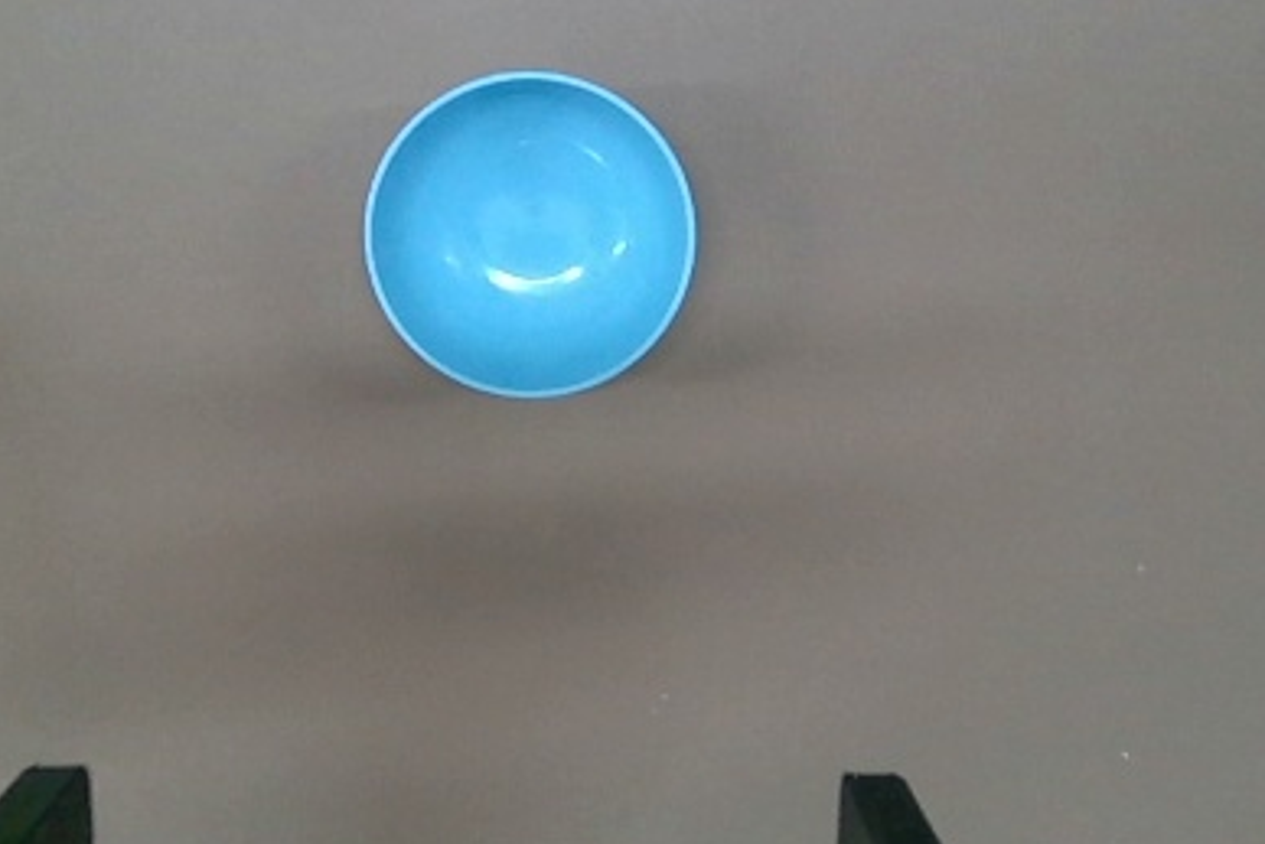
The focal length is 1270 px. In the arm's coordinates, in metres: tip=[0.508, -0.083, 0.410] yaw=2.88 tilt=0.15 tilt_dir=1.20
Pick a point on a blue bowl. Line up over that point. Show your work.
Blue bowl: pixel (529, 210)
Where the gripper would land: (542, 253)
Offset right in the picture: about -0.005 m
Offset up in the picture: about 0.018 m
Picture right, in the arm's axes = (cos(yaw), sin(yaw)) = (cos(2.88), sin(2.88)) = (-0.966, 0.259)
Picture up, in the arm's axes = (-sin(yaw), cos(yaw)) = (-0.259, -0.966)
Move = offset right * picture right + offset up * picture up = -0.005 * (-0.966, 0.259) + 0.018 * (-0.259, -0.966) = (0.000, -0.019) m
Goal = tip + move = (0.508, -0.083) + (0.000, -0.019) = (0.508, -0.102) m
Length of the move = sqrt(0.000^2 + (-0.019)^2) = 0.019 m
Lined up before the move (within 0.02 m)? 0.019 < 0.02, so yes
